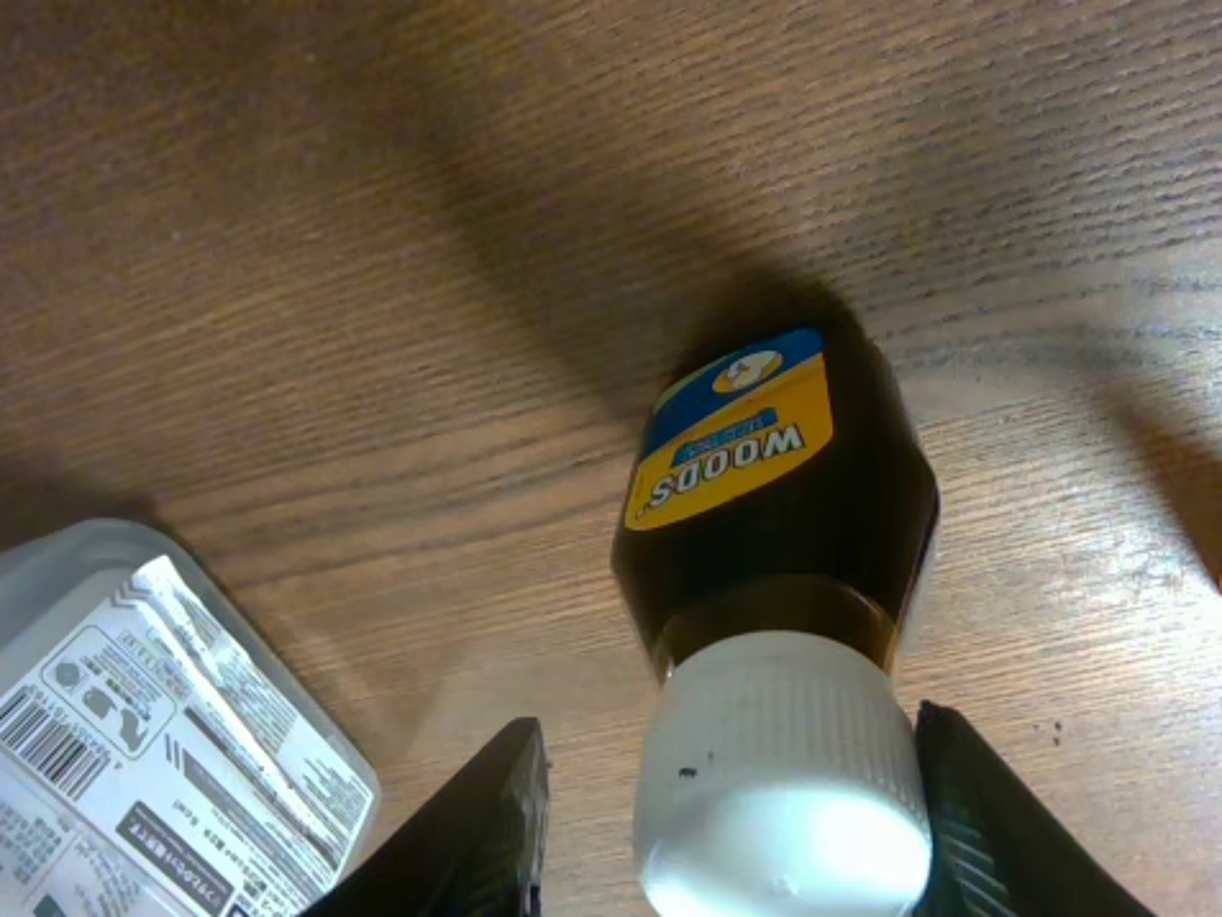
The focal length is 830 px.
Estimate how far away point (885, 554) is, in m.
0.11
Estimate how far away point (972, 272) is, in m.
0.16
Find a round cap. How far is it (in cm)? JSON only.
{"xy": [782, 810], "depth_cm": 7.6}
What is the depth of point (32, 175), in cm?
16.6
